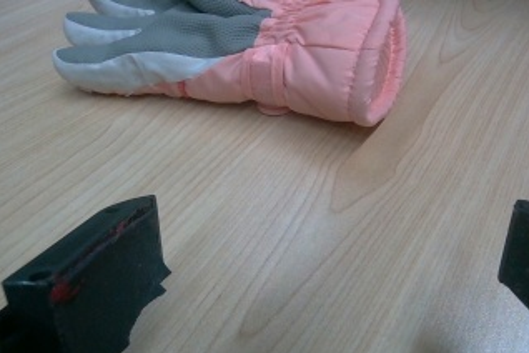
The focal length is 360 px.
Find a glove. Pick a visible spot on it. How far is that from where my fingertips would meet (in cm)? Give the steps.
Where the fingertips would meet: at (328, 224), depth ≈ 11.4 cm
Glove: at (306, 55), depth ≈ 15.9 cm
Forward = object depth - fingertip depth = 15.9 - 11.4 = 4.5 cm
Right of the fingertips ≈ -0.6 cm
Down from the fingertips ≈ -7.1 cm
Distance = √(forward² + right² + down²) = √(4.5² + (-0.6)² + (-7.1)²) = 8.4 cm
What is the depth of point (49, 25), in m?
0.279
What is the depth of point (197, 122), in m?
0.189
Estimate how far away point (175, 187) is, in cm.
16.0
